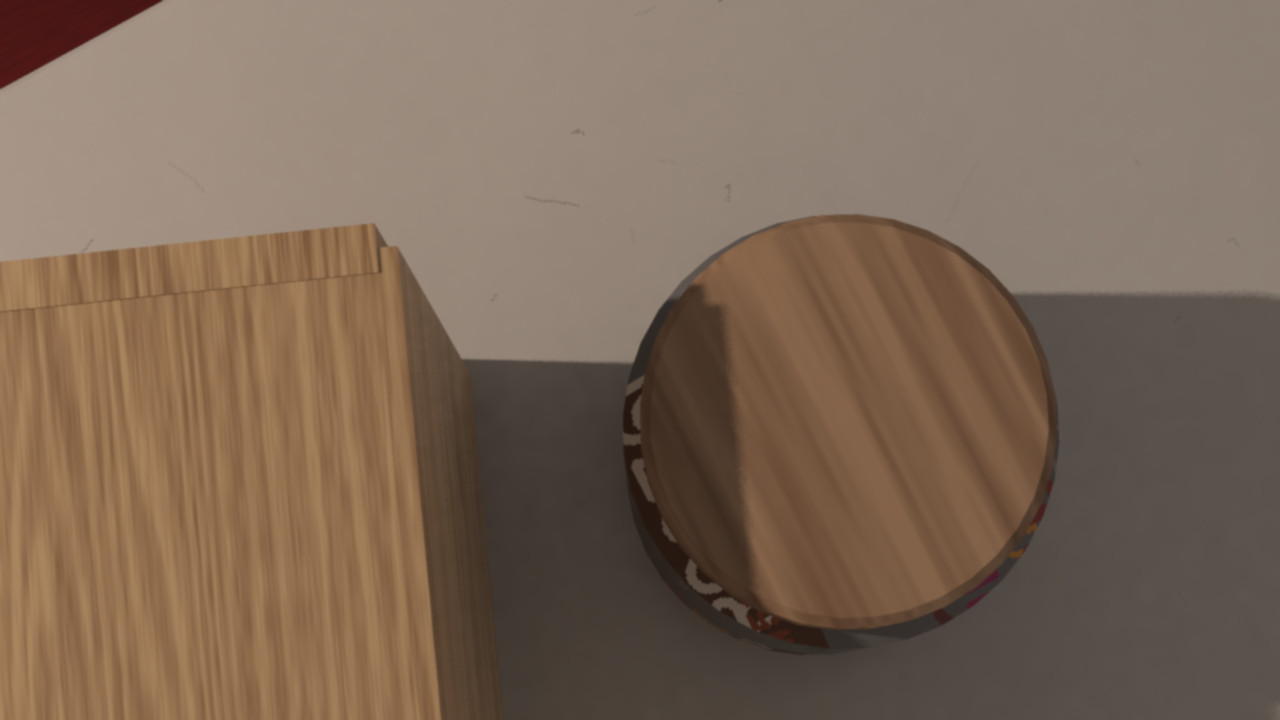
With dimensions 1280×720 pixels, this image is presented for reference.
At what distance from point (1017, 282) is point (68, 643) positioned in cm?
26.6

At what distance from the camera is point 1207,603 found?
561 mm

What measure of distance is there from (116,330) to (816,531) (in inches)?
5.37

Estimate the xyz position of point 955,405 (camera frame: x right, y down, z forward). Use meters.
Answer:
(0.060, 0.009, 0.452)

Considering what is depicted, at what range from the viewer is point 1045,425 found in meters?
0.45

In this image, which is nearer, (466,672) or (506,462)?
(466,672)

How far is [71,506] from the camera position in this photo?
1.305 ft

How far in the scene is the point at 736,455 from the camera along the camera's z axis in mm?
451

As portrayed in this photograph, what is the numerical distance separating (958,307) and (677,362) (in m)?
0.06

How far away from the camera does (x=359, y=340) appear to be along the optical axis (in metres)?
0.40

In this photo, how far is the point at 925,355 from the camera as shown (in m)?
0.45

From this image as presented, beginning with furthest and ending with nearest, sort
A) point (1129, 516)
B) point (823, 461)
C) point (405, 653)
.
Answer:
point (1129, 516) → point (823, 461) → point (405, 653)

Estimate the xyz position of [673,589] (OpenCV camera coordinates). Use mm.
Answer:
(8, 53, 545)

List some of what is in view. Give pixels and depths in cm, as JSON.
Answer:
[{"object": "jar", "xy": [838, 435], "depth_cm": 45.1}]

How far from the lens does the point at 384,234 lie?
574 mm

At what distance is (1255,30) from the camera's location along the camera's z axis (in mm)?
580

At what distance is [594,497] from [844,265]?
13.1cm

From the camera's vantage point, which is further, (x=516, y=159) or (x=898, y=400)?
(x=516, y=159)
